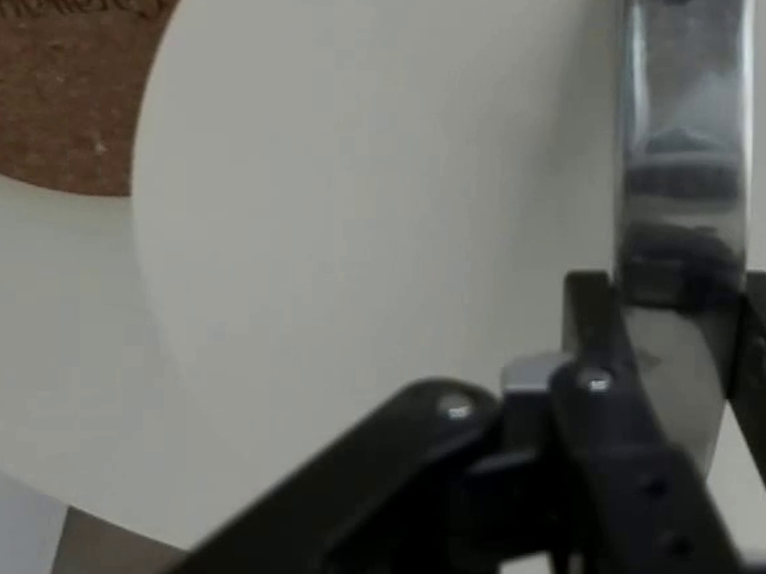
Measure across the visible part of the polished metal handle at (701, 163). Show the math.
Actual span: about 2.2 cm
Opposite edges: (619, 162), (749, 164)
Apparent span = sqrt((749 - 619)^2 + (164 - 162)^2) = 130 px
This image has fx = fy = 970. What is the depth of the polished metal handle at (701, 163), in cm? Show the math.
Depth = focal length * actual span / apparent span = 970 * 2.2 / 130 = 16.4 cm
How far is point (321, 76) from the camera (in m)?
0.18
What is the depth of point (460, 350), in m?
0.21
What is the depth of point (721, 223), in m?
0.16
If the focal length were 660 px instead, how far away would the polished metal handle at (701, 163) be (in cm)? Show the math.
Depth = focal length * actual span / apparent span = 660 * 2.2 / 130 = 11.2 cm
